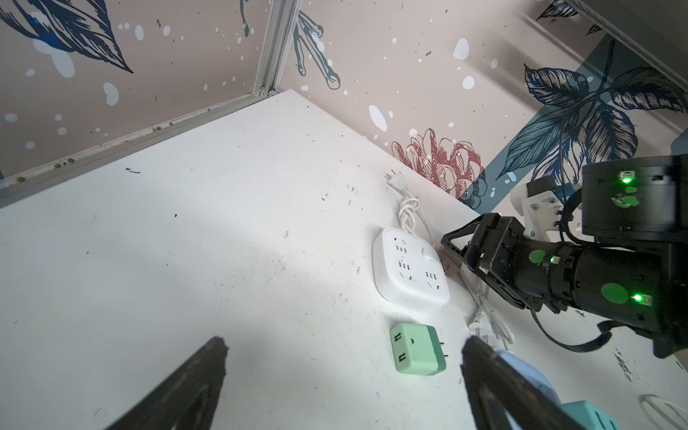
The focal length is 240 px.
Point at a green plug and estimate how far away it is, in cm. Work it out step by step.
Location: (416, 348)
Opposite edges: (393, 353), (440, 344)
Size in the image = sqrt((440 - 393)^2 + (353 - 344)^2) = 48 px
Real size: about 5.0 cm
Distance = focal length * real size / size in the image = 240 * 5.0 / 48 = 25.0 cm
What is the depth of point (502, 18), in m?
0.443
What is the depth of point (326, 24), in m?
0.513
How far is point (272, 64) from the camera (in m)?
0.558
